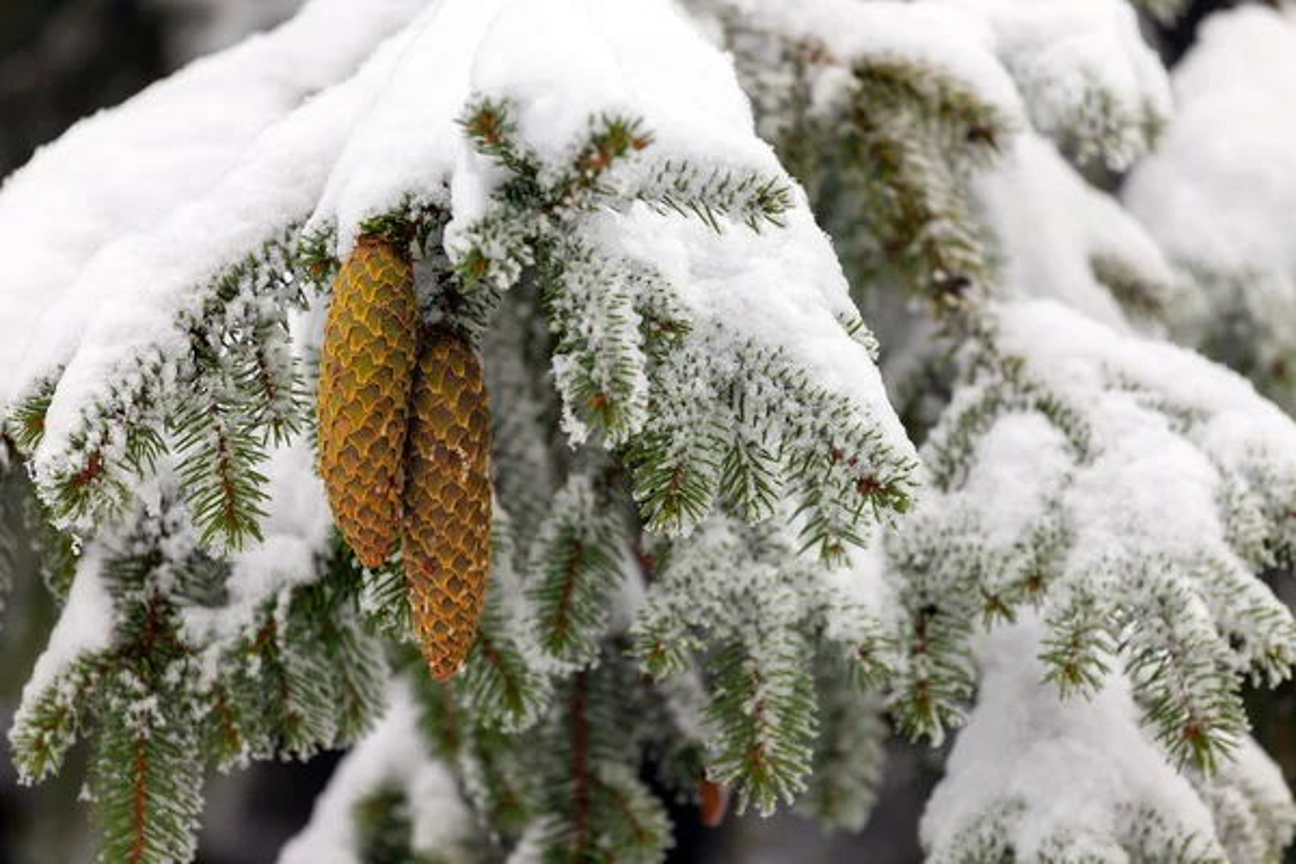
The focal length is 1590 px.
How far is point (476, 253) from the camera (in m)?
0.516
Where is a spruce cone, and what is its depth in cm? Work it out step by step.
Location: (446, 502)
Opposite edges: (446, 679), (450, 333)
Apparent size = √((450 − 446)² + (679 − 333)²) = 346 px
Real size ≈ 12.3 cm
Distance from the camera = focal length × real size ÷ apparent size = 1590 × 12.3 ÷ 346 = 56.5 cm
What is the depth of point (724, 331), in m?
0.582
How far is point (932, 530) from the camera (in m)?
0.752
